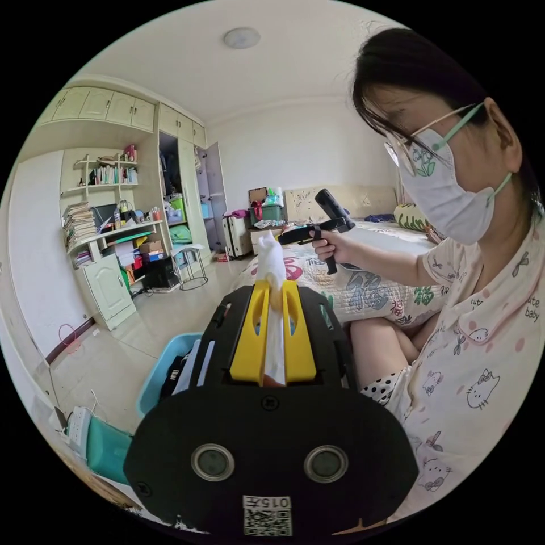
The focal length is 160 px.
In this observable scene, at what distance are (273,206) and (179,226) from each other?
2362mm

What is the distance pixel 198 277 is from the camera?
3418 millimetres

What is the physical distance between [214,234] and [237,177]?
1.789m

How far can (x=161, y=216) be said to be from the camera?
8.982 ft

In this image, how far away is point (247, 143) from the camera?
11.571ft

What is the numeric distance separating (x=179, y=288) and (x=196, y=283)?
382 millimetres

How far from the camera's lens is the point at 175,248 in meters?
2.982

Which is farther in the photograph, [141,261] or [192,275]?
[192,275]

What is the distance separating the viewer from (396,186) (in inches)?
119.32

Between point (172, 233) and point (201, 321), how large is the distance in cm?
242.1

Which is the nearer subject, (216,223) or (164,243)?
(164,243)

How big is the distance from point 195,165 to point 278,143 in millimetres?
2407

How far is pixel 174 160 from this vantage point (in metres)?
2.819

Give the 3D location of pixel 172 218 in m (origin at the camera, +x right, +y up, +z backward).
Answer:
(-2.322, 1.359, -3.047)

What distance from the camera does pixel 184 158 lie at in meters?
2.995

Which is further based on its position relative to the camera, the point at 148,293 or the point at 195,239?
the point at 195,239

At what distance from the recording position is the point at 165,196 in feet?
9.156

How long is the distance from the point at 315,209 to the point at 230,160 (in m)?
2.812

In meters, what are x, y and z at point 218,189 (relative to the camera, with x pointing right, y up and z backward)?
(-1.642, 2.581, -4.095)

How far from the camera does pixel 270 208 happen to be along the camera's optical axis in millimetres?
3808

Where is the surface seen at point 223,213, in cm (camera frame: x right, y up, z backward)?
(-148.3, 187.1, -429.3)
